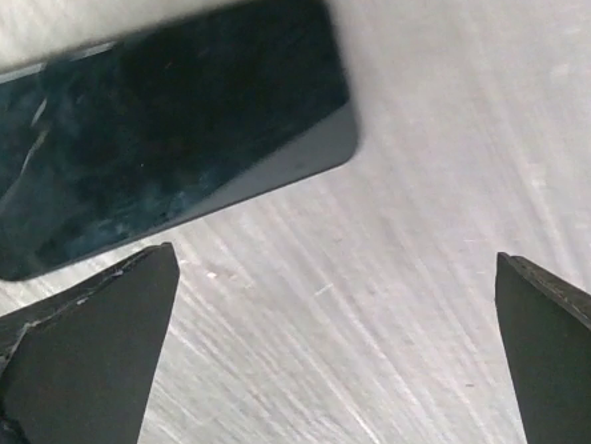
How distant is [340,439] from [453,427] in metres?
0.066

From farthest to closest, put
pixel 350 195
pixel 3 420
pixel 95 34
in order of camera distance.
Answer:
pixel 350 195 > pixel 95 34 > pixel 3 420

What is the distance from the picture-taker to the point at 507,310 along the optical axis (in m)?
0.136

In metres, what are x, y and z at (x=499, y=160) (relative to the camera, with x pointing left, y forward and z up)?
(-0.094, 0.255, 0.028)

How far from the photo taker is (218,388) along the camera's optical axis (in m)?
0.268

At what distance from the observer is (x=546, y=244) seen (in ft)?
0.921

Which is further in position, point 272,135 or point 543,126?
point 543,126

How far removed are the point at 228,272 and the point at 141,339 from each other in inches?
4.44

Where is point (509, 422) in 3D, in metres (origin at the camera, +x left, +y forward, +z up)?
(-0.123, 0.325, -0.115)

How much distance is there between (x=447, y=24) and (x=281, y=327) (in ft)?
0.487

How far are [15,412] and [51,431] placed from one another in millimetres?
12

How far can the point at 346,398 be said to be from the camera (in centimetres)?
28.9

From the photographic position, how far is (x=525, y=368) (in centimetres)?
12.3

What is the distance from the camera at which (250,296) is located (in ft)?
0.830

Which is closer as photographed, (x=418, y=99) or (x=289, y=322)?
(x=418, y=99)

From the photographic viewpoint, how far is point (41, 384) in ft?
0.297

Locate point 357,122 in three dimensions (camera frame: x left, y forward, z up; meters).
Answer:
(-0.026, 0.232, 0.041)

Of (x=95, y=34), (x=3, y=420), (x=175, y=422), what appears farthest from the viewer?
(x=175, y=422)

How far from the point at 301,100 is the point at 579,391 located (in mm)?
154

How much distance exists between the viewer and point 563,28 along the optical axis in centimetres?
23.6

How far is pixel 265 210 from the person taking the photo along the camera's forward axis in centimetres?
23.8

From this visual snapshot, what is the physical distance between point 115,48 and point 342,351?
166 mm

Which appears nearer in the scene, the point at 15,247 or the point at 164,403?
the point at 15,247
